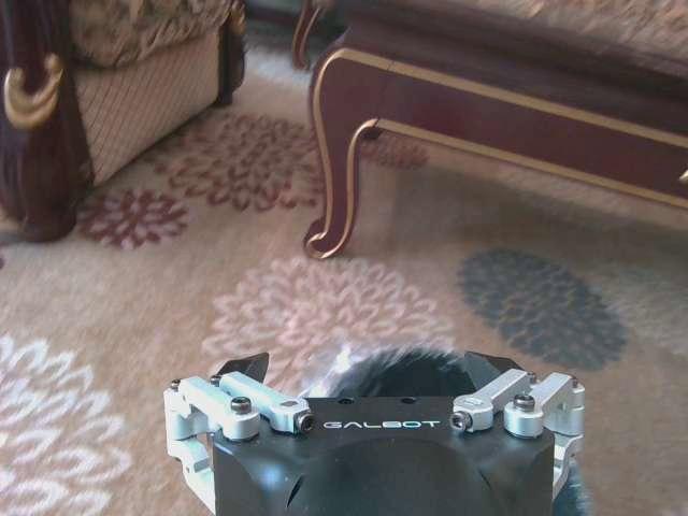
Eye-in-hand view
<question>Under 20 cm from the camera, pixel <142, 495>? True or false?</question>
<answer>false</answer>
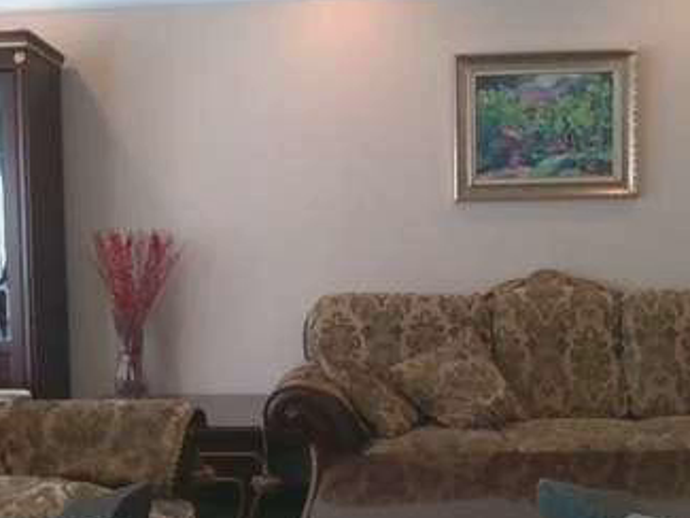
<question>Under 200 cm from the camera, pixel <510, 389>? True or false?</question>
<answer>false</answer>
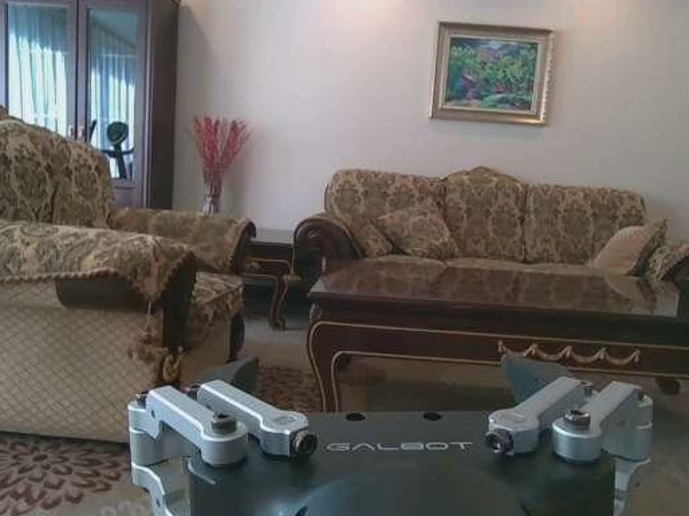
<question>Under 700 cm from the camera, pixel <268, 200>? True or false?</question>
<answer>true</answer>
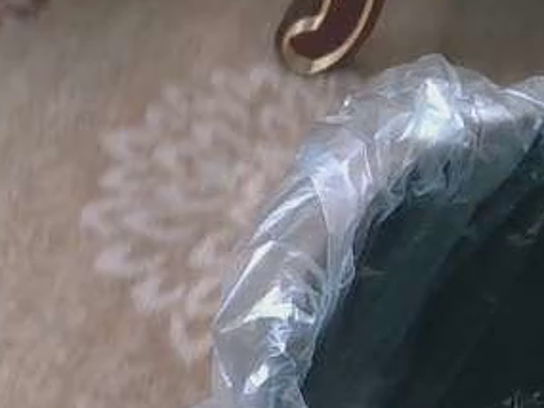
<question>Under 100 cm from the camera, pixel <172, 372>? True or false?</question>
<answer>true</answer>
